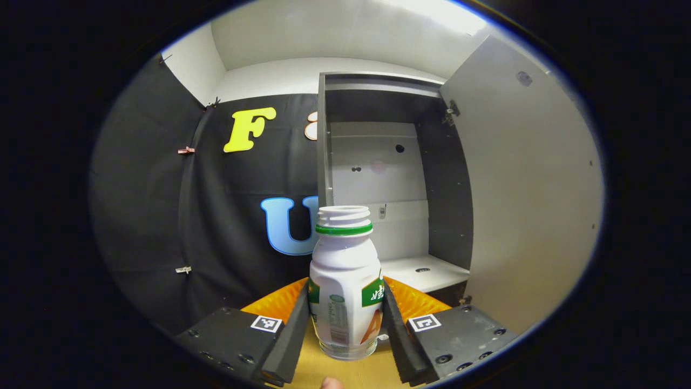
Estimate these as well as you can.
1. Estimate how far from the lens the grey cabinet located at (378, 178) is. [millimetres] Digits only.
618
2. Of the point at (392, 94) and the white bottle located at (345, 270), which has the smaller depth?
white bottle located at (345, 270)
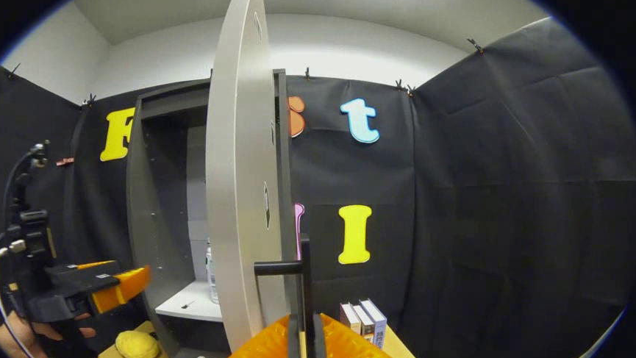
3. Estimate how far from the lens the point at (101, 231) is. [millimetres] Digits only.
438
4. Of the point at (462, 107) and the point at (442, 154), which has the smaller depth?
point at (462, 107)
